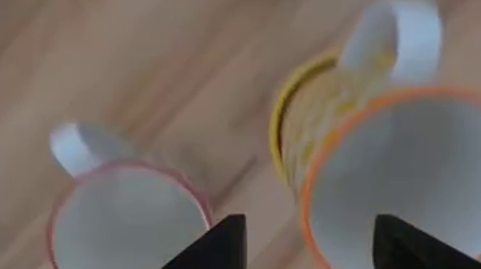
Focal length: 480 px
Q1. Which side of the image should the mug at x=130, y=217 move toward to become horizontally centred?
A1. right

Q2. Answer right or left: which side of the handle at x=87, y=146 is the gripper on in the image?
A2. right

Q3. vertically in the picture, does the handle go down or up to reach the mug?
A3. down

